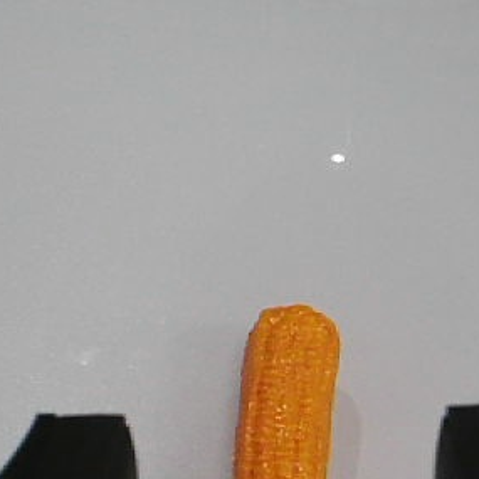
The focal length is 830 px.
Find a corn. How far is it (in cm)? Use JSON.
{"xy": [293, 348], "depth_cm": 38.1}
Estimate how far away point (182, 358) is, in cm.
42.9
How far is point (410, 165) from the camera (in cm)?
55.8
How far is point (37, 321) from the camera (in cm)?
44.3
